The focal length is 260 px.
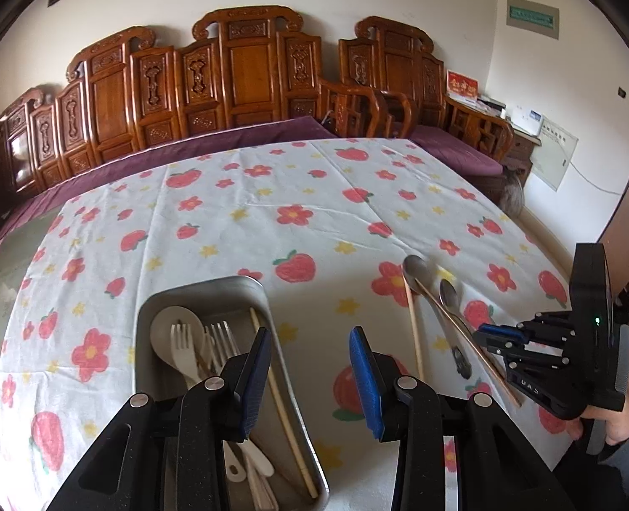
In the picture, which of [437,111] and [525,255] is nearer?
[525,255]

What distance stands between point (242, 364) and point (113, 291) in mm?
295

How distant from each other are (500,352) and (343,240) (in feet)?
0.785

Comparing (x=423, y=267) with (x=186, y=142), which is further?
(x=186, y=142)

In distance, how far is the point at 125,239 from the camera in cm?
33.7

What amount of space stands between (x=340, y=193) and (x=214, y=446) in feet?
1.392

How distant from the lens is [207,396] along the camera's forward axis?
67 mm

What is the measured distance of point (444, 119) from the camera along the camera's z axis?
1292mm

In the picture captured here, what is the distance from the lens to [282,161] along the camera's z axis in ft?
1.729

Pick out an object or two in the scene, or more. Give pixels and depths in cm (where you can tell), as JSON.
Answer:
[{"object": "large spoon", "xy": [417, 272], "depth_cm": 29.8}, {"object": "dark chopstick", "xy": [494, 369], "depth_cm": 21.3}, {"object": "small spoon", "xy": [449, 297], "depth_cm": 27.2}, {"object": "metal tray", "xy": [294, 397]}]

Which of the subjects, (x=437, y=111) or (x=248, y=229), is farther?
(x=437, y=111)

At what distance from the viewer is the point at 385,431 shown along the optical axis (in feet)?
0.203

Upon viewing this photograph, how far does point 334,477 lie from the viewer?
149mm

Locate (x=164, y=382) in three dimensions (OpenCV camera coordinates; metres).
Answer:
(-0.141, 0.116, 0.191)

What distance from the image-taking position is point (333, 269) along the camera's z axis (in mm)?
311

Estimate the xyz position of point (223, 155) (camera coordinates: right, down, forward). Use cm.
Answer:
(-21.3, -23.9, 55.3)

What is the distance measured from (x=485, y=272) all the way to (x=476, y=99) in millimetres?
1688

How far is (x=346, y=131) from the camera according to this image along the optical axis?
0.939 metres
